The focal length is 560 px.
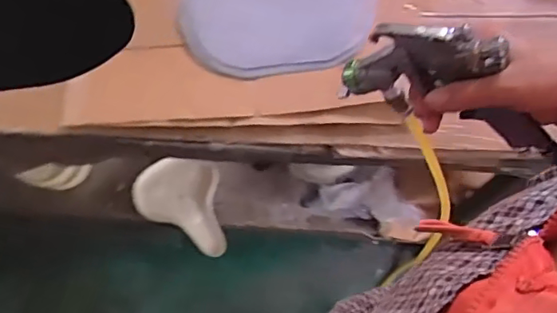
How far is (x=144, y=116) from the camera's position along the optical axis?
0.768 m

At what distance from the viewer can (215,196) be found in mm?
1318

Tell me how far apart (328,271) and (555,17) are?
86.7cm

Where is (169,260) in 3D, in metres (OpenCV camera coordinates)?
(-0.284, 0.272, 1.467)

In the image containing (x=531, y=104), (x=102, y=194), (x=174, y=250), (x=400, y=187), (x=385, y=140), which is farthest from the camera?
(x=174, y=250)

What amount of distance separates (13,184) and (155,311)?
0.451 m

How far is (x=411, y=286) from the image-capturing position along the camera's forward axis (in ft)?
1.047

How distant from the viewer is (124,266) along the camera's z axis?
143.8 centimetres

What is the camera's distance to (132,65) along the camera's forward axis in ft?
2.599

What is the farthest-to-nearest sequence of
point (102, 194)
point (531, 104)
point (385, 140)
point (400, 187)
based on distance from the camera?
point (102, 194) → point (400, 187) → point (385, 140) → point (531, 104)

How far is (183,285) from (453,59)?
3.816 feet

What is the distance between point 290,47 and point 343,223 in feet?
1.979

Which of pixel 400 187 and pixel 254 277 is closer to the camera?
pixel 400 187

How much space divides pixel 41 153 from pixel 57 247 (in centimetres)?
67.6

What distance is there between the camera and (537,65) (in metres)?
0.398

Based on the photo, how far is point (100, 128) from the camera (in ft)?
2.526

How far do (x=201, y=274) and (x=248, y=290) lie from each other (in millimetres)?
129

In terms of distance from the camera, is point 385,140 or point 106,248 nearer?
point 385,140

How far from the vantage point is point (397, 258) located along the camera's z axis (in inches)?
57.00

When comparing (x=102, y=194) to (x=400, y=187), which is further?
(x=102, y=194)

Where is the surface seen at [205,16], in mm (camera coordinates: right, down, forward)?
(-99, -190, 764)

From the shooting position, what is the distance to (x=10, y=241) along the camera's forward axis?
1.364 m

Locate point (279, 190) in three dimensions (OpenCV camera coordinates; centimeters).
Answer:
(0.3, 8.1, 134.2)
